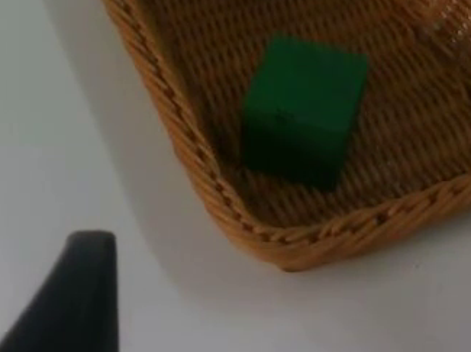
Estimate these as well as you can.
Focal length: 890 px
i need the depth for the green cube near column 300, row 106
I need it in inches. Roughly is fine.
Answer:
16 in
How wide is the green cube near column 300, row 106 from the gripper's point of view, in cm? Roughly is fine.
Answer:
5 cm
